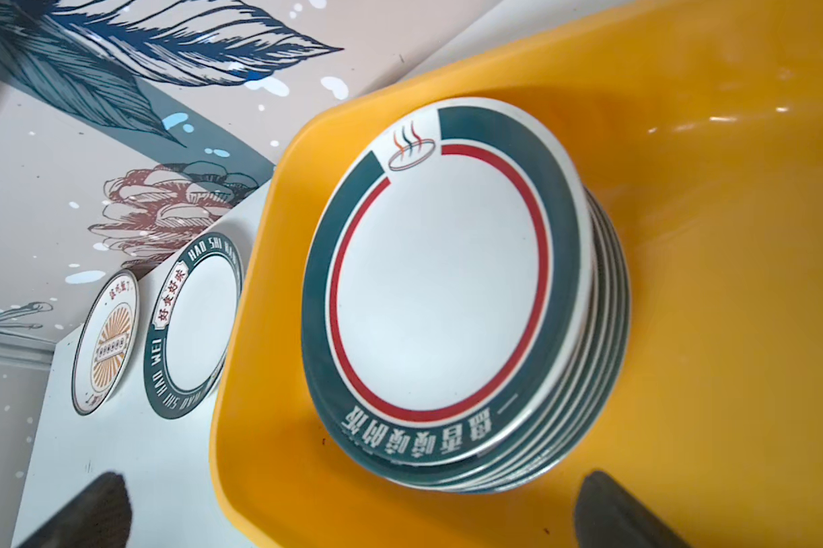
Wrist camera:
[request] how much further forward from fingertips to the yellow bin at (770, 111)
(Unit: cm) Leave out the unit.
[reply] 13.7
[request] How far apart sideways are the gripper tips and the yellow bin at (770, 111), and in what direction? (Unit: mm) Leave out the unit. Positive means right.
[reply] 185
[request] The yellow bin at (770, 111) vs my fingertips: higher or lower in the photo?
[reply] higher
